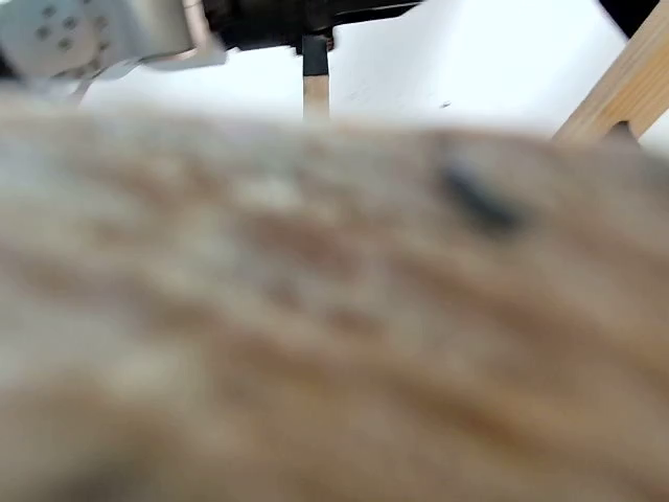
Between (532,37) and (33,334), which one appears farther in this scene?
(532,37)

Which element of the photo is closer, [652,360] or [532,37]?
[652,360]

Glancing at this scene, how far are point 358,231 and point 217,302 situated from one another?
0.041 m

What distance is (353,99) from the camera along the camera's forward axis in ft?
1.146

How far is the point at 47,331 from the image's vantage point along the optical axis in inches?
2.68

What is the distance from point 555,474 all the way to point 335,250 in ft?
0.203

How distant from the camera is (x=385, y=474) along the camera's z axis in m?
0.054

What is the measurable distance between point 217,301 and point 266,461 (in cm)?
3.6

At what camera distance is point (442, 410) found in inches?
2.38

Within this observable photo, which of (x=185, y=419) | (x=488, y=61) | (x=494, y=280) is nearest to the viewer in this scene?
(x=185, y=419)

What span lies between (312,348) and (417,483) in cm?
3.0

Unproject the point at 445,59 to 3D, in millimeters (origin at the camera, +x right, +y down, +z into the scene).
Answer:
(149, -257, 390)

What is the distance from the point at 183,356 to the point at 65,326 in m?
0.028

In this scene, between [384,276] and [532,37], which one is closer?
[384,276]

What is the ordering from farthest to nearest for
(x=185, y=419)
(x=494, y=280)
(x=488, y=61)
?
(x=488, y=61), (x=494, y=280), (x=185, y=419)

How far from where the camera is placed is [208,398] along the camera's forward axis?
0.200 feet

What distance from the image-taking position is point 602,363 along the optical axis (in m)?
0.067

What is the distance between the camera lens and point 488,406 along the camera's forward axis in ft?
0.198

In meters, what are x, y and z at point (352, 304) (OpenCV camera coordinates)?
(0.007, 0.008, 0.075)

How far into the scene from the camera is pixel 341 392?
6.3cm

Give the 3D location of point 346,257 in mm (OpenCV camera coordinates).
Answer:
(6, -3, 83)

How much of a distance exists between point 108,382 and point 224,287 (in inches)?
1.16

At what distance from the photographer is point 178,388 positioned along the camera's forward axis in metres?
0.062
